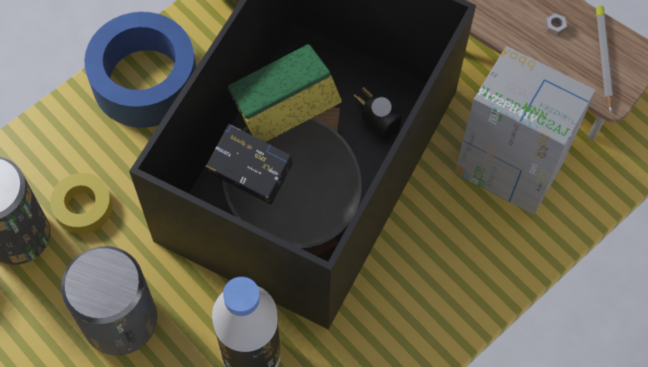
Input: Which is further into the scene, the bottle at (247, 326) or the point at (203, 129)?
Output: point at (203, 129)
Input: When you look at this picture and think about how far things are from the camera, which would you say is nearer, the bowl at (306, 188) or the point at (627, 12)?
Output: bowl at (306, 188)
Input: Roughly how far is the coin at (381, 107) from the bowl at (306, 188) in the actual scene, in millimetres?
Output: 117
